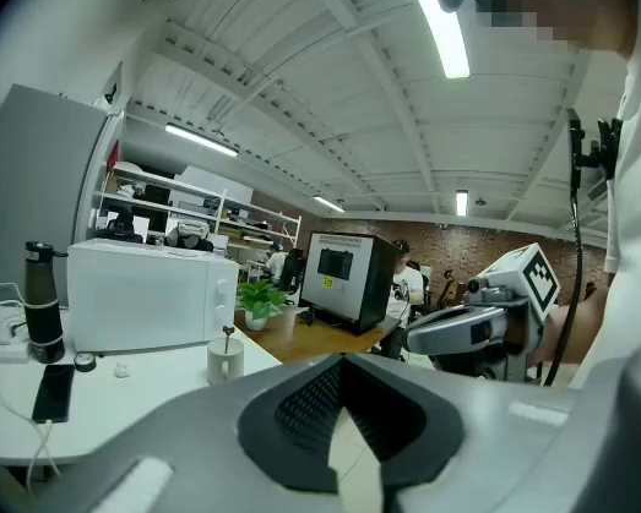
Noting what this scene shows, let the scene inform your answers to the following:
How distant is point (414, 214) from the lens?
14.592 ft

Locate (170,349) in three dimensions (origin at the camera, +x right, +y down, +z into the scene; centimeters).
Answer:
(-41.8, 24.8, 40.5)

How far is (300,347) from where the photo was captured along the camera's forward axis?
654 millimetres

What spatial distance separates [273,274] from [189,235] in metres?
1.731

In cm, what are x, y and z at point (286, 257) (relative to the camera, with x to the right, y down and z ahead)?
(-61.7, 1.9, 331.3)

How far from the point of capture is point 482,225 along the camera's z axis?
11.472 feet

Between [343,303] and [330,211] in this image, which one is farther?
[330,211]

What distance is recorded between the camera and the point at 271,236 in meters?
4.477

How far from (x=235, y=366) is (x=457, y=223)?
5090 millimetres

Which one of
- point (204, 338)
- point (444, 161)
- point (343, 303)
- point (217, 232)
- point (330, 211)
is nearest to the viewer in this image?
point (204, 338)

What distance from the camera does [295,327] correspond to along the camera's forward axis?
32.95 inches

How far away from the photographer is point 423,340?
0.151m

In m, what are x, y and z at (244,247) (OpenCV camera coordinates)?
(-1.431, -0.170, 3.394)

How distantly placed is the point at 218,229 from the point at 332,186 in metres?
2.946

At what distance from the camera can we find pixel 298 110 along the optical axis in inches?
86.38

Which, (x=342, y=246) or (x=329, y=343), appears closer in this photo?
(x=329, y=343)

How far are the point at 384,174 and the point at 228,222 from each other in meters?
3.136

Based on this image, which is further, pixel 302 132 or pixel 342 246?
pixel 302 132

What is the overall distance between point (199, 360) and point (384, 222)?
5.162 meters

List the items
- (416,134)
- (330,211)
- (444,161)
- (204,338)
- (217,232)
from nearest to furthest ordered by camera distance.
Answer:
(204,338) < (416,134) < (444,161) < (217,232) < (330,211)

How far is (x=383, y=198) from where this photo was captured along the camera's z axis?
461.3cm

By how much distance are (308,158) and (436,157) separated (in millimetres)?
2351

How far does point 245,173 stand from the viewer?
12.945 feet
